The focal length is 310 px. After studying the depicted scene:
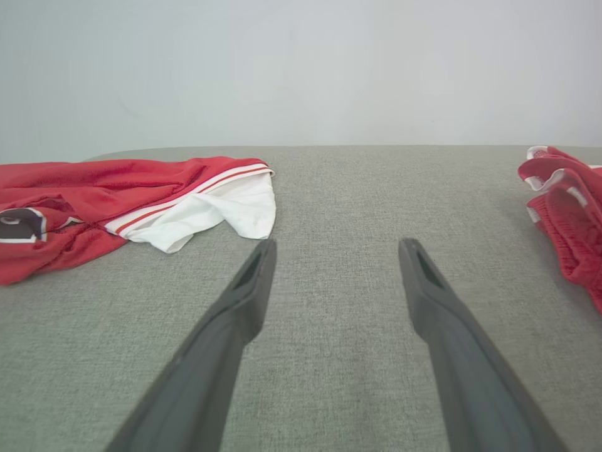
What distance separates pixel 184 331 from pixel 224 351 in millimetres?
139

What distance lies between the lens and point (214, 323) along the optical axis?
75 mm

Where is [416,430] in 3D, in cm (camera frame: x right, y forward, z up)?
(5.8, 14.2, -10.4)

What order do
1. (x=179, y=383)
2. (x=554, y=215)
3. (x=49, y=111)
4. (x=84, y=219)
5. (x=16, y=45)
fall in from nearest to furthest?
(x=179, y=383), (x=554, y=215), (x=84, y=219), (x=16, y=45), (x=49, y=111)

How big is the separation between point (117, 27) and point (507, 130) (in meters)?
0.743

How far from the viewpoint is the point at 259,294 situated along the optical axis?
89 mm

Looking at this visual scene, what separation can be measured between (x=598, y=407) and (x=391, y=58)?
0.563 m

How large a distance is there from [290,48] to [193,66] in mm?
174

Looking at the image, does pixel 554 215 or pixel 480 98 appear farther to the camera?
pixel 480 98

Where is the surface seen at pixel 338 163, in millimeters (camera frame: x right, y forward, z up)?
(47, 369, 76)

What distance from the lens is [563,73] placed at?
52.0 centimetres

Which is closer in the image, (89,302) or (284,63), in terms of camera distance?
(89,302)

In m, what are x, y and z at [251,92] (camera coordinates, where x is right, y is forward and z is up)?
(-0.090, 0.577, 0.245)

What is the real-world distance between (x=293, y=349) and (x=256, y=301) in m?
0.108

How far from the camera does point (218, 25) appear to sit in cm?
52.4

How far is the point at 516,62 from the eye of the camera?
1.704ft

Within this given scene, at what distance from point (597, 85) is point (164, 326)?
2.699 ft

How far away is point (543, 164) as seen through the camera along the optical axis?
218 millimetres

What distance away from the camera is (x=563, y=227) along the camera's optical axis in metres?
0.200

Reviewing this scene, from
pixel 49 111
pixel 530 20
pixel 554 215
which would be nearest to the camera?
pixel 554 215

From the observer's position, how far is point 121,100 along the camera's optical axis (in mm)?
592

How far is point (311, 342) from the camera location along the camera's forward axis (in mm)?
181
